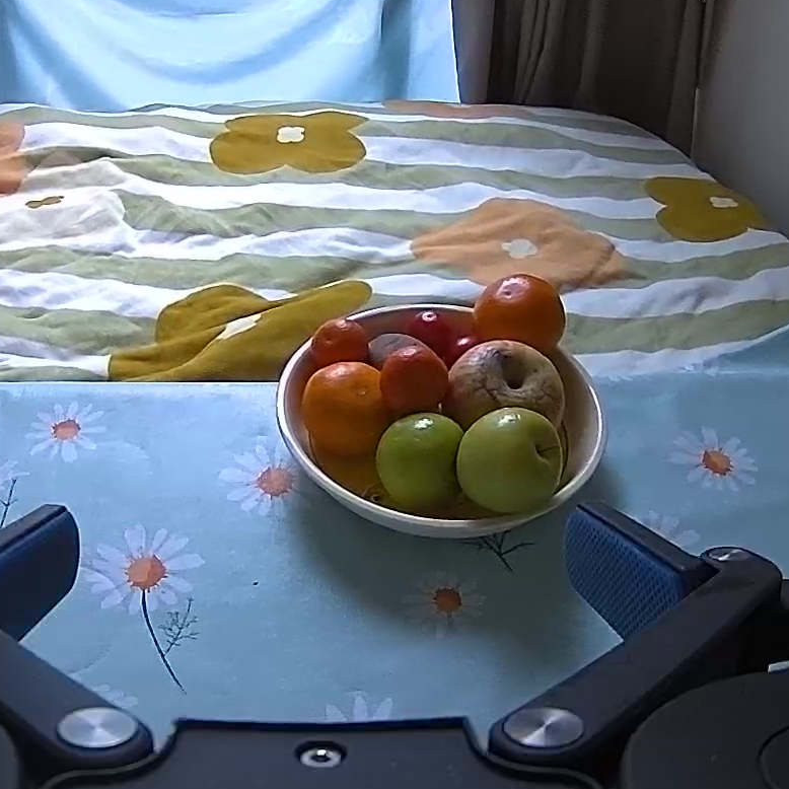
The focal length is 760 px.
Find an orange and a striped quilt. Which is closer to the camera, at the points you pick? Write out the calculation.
Orange: pixel (343, 406), depth ≈ 43.1 cm
Striped quilt: pixel (129, 235), depth ≈ 105.7 cm
Comparison: 43.1 < 105.7
Closer to the camera: orange
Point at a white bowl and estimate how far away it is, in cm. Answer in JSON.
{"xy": [587, 436], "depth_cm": 43.7}
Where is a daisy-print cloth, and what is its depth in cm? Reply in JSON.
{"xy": [170, 610], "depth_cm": 37.2}
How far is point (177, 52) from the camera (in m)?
1.622
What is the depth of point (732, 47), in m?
1.310
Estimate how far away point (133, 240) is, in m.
1.047
